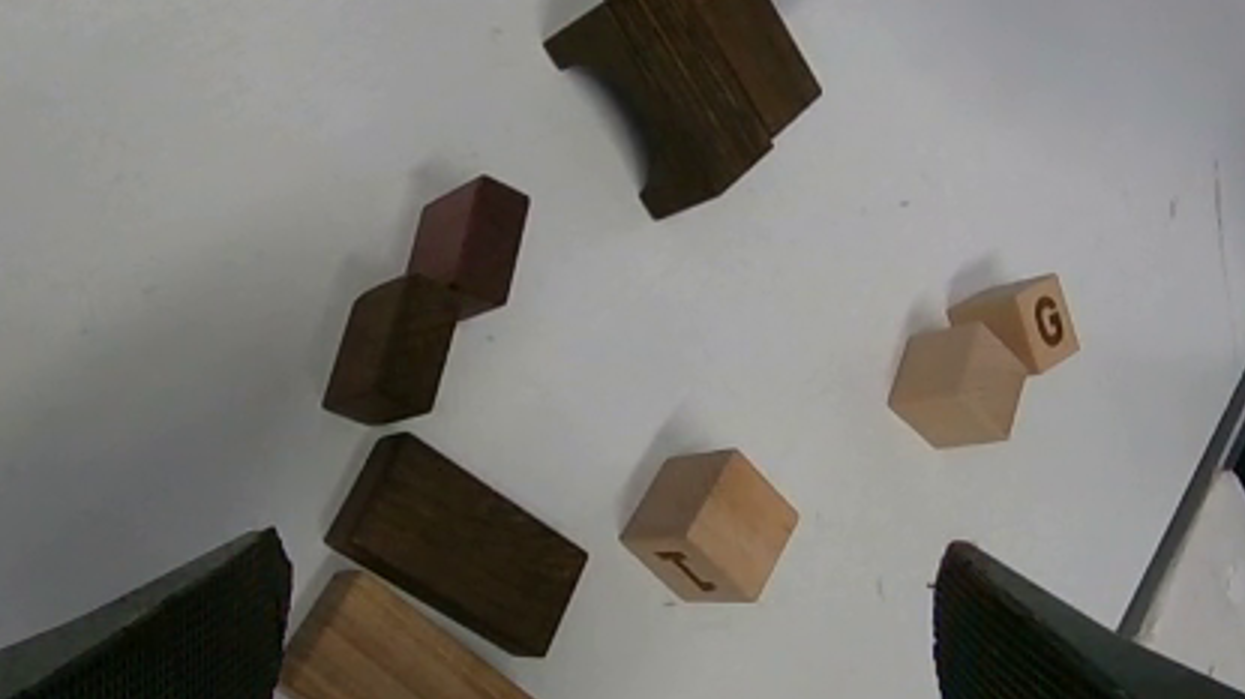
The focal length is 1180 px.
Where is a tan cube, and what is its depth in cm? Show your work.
Pixel: (709, 523)
Opposite edges: (658, 473), (766, 582)
Size in pixels = √((766 - 658)² + (582 - 473)²) = 153 px
Physical size ≈ 4.2 cm
Distance from the camera = focal length · physical size / size in pixels = 1180 · 4.2 / 153 = 32.4 cm
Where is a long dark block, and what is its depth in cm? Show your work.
Pixel: (457, 544)
Opposite edges: (356, 482), (564, 607)
Size in pixels = √((564 - 356)² + (607 - 482)²) = 243 px
Physical size ≈ 6.0 cm
Distance from the camera = focal length · physical size / size in pixels = 1180 · 6.0 / 243 = 29.1 cm
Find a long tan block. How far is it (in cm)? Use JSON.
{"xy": [409, 691], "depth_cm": 26.2}
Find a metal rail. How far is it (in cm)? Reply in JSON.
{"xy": [1222, 442], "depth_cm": 54.1}
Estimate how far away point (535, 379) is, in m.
0.31
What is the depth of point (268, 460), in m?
0.26
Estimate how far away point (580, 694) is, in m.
0.31
